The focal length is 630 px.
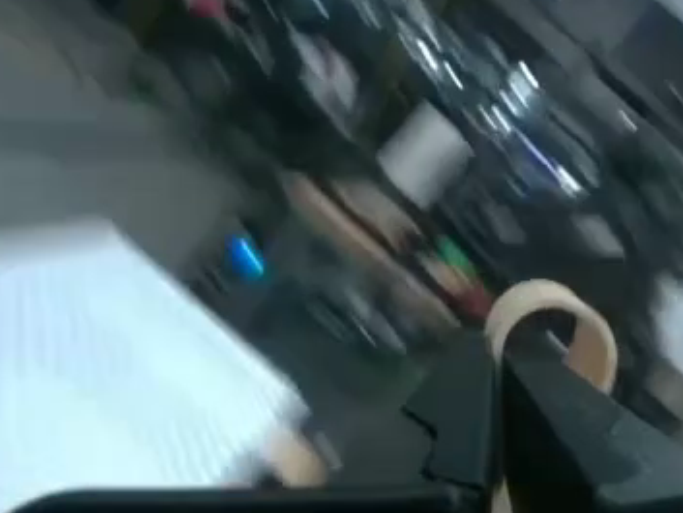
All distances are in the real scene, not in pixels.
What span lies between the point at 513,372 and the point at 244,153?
4.173m

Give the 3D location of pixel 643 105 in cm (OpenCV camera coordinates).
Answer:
(177.2, -89.1, 344.5)

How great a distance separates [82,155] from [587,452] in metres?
3.520

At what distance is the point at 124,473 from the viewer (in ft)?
1.189

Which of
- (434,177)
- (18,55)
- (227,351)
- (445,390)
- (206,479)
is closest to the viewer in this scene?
(445,390)

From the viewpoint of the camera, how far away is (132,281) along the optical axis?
52.7 centimetres

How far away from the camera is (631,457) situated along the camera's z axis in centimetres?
6.0

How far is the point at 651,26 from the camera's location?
336.7 cm

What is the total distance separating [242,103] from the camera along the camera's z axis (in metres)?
4.107

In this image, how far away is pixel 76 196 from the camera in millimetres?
2911

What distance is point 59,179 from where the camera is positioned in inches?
115.81

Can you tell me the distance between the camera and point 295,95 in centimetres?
400.1

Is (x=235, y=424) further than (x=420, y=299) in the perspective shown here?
No

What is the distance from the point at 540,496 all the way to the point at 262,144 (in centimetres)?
414.1

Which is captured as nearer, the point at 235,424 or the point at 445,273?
the point at 235,424

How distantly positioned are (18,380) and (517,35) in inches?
145.13

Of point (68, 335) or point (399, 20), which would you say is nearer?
point (68, 335)

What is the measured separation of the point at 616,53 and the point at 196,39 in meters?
2.593

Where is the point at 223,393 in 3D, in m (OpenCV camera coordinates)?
(-0.084, 0.101, 0.480)

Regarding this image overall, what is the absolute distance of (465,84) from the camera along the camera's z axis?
368.9cm

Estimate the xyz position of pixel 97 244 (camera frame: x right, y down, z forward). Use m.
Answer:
(-0.193, -0.010, 0.543)

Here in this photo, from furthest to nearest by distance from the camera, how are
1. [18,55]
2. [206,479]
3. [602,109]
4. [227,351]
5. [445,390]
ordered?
[18,55]
[602,109]
[227,351]
[206,479]
[445,390]

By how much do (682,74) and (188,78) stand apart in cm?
304.3
